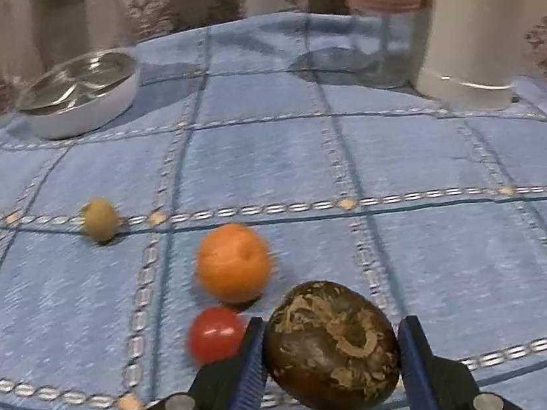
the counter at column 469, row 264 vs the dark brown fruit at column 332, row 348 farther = counter
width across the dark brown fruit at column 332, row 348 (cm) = 4.2
